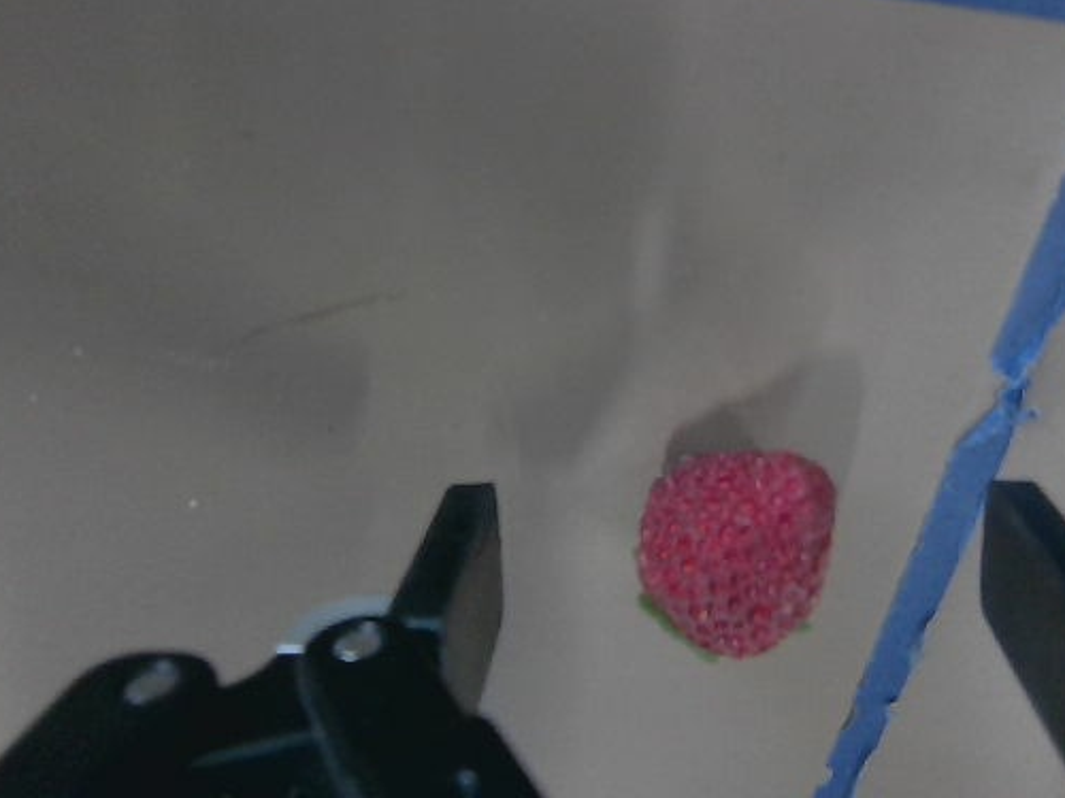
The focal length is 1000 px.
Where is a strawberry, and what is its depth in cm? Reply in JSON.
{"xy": [733, 543], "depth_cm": 14.5}
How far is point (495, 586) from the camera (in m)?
0.151
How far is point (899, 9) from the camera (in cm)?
13.1
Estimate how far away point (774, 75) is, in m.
0.134
